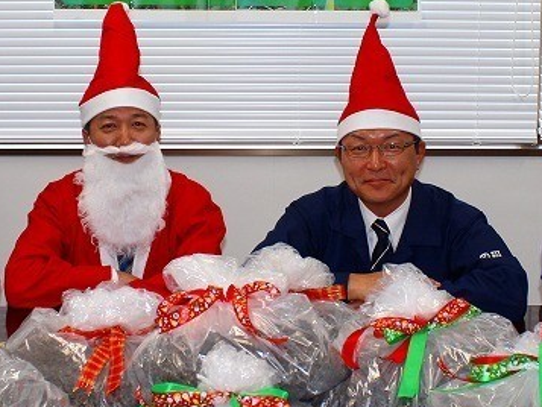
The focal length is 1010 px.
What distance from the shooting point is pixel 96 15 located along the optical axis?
124 inches

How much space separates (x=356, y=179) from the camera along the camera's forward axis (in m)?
2.32

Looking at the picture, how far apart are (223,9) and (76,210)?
3.18 feet

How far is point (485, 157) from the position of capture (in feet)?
10.8

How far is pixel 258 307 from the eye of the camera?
1507mm

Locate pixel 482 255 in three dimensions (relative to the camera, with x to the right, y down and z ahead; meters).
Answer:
(0.46, 0.11, 2.20)

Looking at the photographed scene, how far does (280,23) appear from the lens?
318 cm

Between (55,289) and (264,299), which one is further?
(55,289)

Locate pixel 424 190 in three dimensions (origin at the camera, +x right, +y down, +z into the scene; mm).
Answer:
(360, -31, 2378)

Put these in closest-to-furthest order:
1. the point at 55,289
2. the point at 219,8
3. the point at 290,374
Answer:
the point at 290,374 < the point at 55,289 < the point at 219,8

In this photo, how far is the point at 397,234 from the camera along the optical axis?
2.34 m

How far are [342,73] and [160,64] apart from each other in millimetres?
583

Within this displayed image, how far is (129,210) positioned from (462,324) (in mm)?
1158

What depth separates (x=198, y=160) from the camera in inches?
129

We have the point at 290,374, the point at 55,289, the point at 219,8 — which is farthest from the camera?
the point at 219,8

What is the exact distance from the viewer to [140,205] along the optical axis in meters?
2.47

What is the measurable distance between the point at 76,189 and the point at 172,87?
0.78 meters

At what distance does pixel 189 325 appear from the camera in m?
1.46

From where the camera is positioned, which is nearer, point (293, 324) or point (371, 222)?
point (293, 324)

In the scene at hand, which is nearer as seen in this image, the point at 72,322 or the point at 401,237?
the point at 72,322

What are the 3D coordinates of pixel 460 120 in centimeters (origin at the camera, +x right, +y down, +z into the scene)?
(62, -27, 327)

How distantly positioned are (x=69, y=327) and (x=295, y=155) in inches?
72.1

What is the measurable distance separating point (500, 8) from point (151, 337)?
6.94 ft
